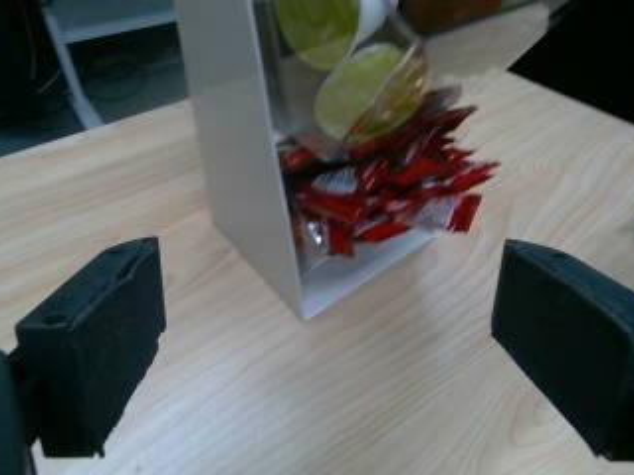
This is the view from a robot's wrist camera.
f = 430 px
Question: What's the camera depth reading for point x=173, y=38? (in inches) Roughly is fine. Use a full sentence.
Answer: Along the camera's viewing axis, point x=173, y=38 is 84 inches out.

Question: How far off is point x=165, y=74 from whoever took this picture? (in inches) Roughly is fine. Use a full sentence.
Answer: The image puts point x=165, y=74 at a depth of 75 inches.

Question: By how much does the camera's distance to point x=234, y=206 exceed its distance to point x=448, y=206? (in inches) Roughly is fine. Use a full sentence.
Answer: The extra depth of point x=234, y=206 over point x=448, y=206 is 2 inches.

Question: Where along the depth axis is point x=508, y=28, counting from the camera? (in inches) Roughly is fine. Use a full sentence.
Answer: The image puts point x=508, y=28 at a depth of 7 inches.

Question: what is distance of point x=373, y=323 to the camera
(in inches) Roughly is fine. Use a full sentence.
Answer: In camera coordinates, point x=373, y=323 has a depth of 12 inches.

